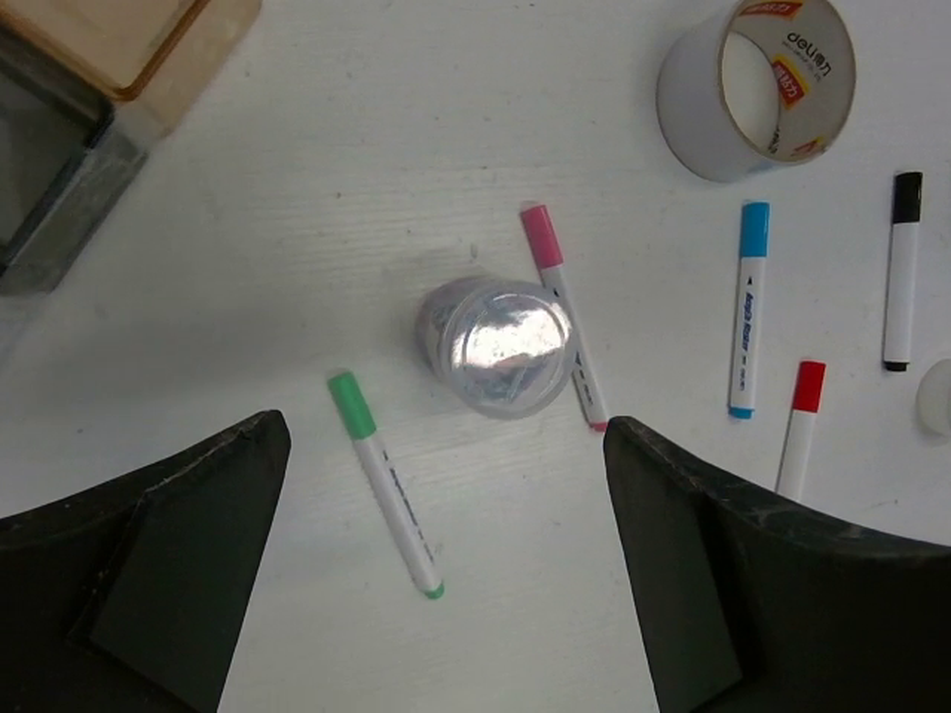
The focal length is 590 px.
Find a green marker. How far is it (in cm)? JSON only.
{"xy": [345, 389], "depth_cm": 27.0}
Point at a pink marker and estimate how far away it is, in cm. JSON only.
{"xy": [537, 222], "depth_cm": 28.7}
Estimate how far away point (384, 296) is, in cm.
27.7
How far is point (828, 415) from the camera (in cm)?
36.2
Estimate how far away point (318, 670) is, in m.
0.29
